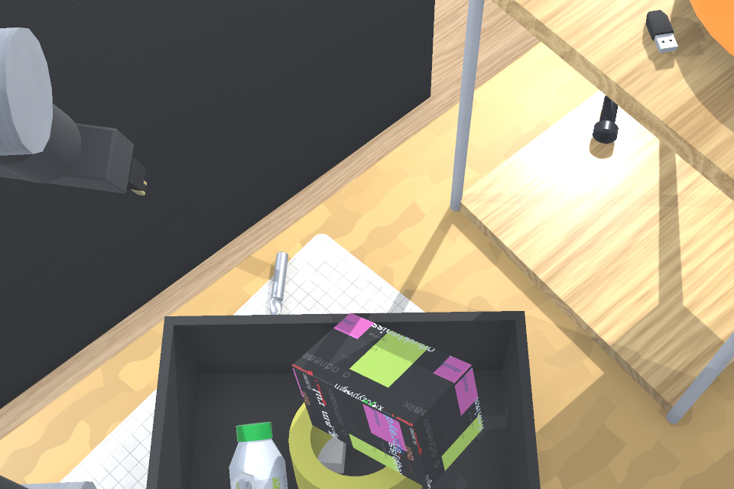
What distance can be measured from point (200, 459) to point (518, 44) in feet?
4.046

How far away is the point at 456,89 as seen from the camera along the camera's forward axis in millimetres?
1790

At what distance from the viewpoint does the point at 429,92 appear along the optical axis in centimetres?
176.6

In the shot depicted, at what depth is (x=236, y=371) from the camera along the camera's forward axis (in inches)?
34.60

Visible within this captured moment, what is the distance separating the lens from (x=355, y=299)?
919mm

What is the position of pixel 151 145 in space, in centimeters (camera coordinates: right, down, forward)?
(-30.1, -13.8, 130.8)

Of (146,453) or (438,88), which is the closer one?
(146,453)

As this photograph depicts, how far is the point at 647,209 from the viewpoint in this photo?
93.7 cm

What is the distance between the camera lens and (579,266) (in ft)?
2.985

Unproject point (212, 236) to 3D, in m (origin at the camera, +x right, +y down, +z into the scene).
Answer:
(-0.263, -0.014, 1.593)

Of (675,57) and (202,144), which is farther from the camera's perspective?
(202,144)

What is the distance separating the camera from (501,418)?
0.855m

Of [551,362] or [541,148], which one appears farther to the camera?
[541,148]

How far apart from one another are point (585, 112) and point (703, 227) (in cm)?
17.3

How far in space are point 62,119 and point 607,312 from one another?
521 millimetres

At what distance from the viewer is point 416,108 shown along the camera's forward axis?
1.771 meters

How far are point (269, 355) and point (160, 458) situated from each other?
0.149 m

